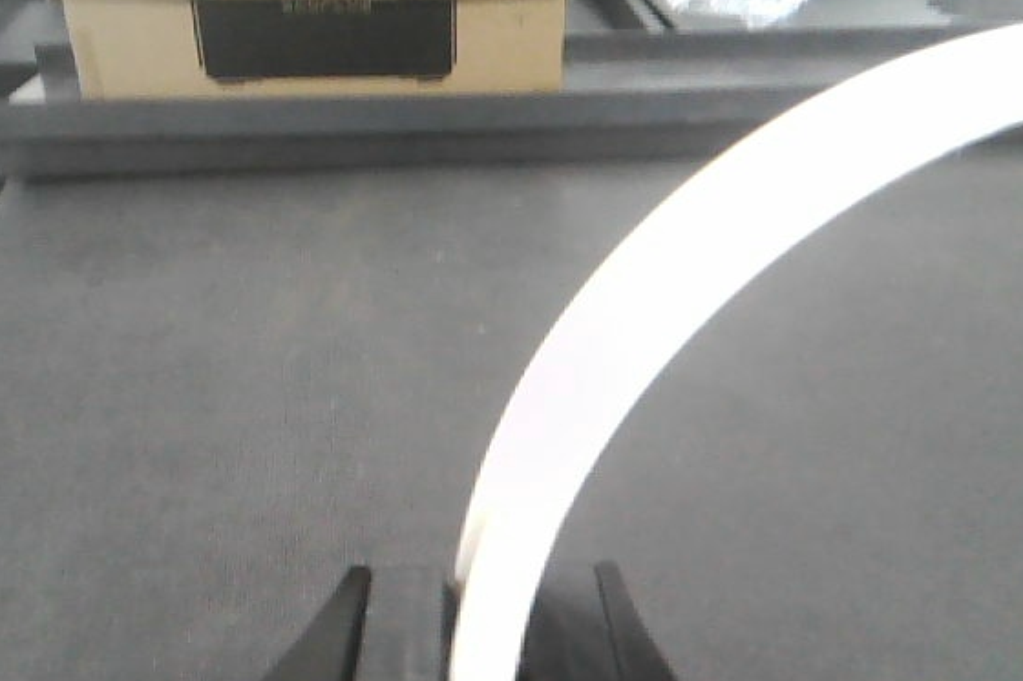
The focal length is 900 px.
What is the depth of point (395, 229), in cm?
81.8
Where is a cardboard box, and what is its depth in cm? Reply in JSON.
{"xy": [313, 33], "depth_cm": 83.3}
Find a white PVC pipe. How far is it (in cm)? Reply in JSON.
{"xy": [632, 336], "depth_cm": 9.3}
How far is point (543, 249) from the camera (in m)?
0.803
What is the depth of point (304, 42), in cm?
83.6
